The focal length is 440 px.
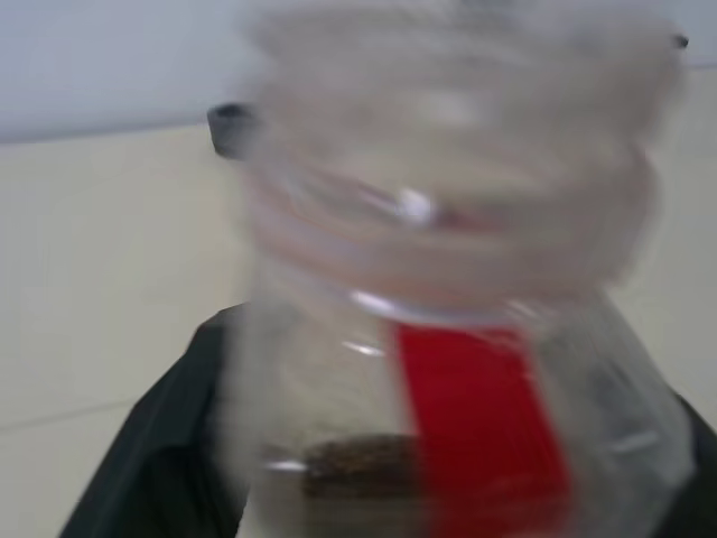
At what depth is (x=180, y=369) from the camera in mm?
69

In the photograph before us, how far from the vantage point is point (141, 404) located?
65 millimetres

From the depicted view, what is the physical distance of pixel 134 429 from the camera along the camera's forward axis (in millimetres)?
64

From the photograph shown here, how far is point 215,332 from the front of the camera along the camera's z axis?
7.6cm

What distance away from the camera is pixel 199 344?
0.073 m

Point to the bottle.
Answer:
(448, 336)
